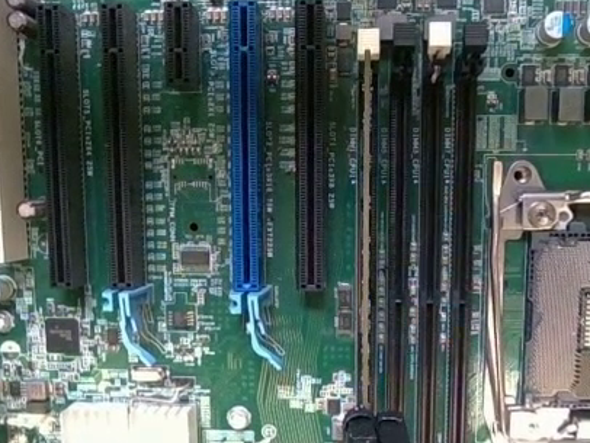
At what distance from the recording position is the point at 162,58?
19.1cm

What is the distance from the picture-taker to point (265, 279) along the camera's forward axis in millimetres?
190

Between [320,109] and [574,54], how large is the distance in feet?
0.27

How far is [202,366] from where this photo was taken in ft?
0.64

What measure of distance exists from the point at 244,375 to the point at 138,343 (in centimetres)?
3.8

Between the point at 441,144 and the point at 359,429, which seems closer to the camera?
the point at 359,429

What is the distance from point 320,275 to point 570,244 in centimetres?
8.0

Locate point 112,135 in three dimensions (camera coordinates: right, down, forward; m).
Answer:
(-0.057, -0.027, 0.186)

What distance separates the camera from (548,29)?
0.560ft

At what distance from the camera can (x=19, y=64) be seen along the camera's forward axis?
195 mm

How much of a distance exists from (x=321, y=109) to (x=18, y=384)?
14.0cm

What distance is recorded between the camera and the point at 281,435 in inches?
7.54

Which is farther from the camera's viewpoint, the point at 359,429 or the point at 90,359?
the point at 90,359

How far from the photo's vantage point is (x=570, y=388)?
0.18 m

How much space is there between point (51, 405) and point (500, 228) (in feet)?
0.54

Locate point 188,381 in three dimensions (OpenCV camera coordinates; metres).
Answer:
(-0.036, 0.055, 0.194)

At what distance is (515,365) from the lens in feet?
0.59

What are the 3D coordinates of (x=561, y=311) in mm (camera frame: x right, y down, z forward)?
(86, 29, 179)

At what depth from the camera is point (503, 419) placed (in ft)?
0.59

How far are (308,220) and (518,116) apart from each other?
0.242 ft
